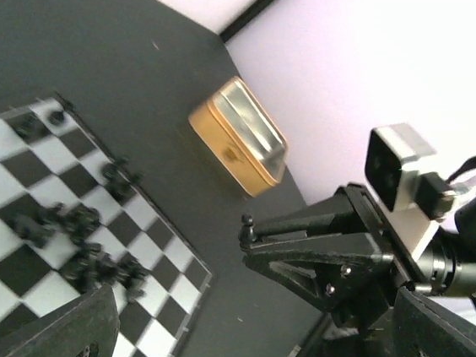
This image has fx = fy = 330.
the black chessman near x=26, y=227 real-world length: 1 inch.
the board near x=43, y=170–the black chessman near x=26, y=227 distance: 2 inches.
